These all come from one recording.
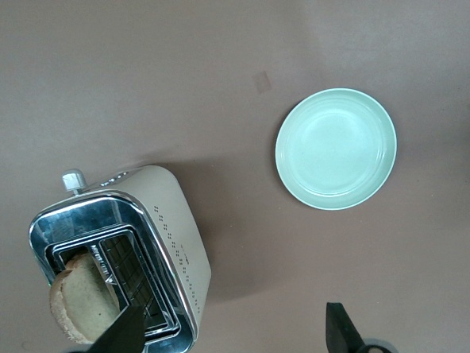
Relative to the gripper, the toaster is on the left.
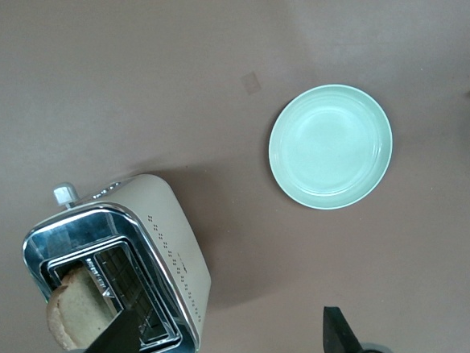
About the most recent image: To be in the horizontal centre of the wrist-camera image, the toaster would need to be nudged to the right.
